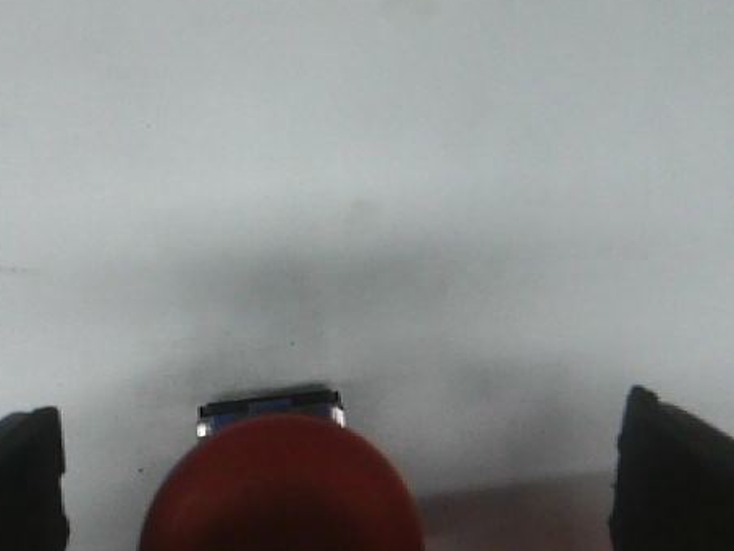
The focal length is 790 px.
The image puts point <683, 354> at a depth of 20 centimetres.
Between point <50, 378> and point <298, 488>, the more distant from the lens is point <50, 378>.
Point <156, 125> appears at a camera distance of 19 centimetres.
